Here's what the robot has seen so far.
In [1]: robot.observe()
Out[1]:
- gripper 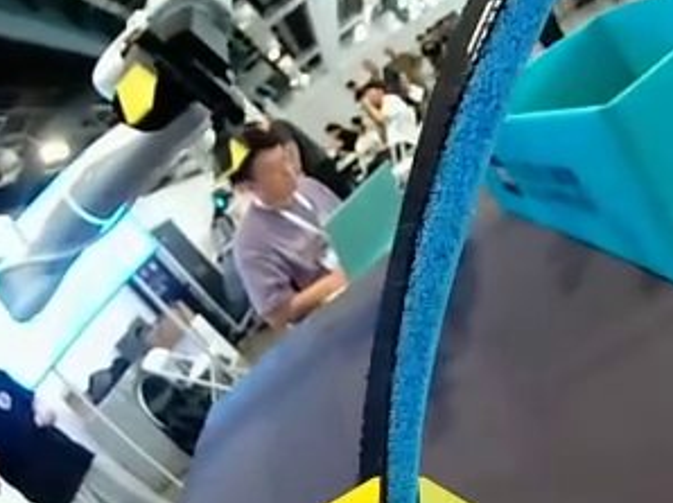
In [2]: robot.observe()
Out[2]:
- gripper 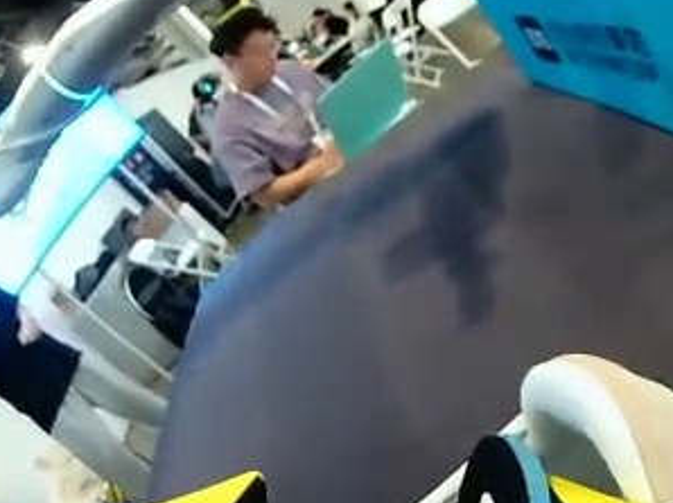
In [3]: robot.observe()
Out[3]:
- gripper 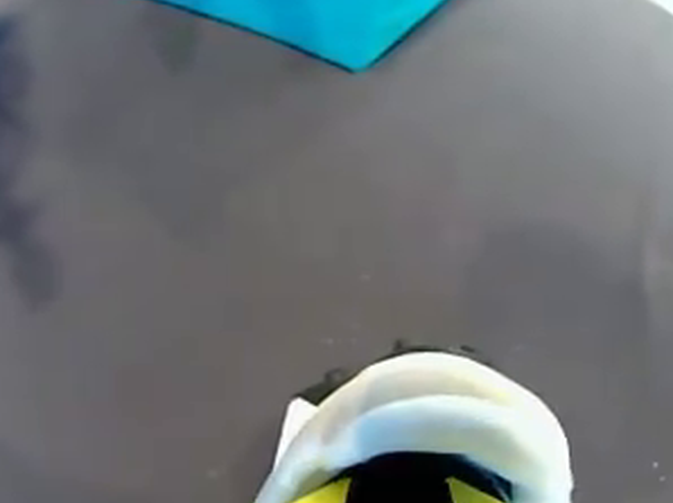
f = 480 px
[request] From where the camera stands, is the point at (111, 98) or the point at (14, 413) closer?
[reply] The point at (14, 413).
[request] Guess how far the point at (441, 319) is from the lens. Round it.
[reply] 21 cm.
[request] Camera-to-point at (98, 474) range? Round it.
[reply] 17 cm.
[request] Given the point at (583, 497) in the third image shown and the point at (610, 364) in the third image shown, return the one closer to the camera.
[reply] The point at (583, 497) in the third image shown.
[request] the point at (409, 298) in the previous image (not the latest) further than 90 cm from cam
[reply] No.
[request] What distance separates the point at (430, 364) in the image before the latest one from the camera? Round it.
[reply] 31 cm.
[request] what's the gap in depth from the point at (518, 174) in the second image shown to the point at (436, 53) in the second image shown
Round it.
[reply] 378 cm.
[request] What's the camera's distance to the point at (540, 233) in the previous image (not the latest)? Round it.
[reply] 32 cm.
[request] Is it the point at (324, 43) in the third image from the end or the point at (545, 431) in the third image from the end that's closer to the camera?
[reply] The point at (545, 431) in the third image from the end.
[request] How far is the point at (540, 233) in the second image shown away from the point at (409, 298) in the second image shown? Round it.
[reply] 12 cm.
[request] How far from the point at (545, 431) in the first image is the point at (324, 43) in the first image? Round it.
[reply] 779 cm.
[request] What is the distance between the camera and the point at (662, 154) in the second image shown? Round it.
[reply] 28 cm.
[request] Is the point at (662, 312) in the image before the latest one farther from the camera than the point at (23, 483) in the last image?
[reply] Yes.
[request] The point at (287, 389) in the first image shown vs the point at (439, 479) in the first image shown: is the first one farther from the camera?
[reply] Yes.
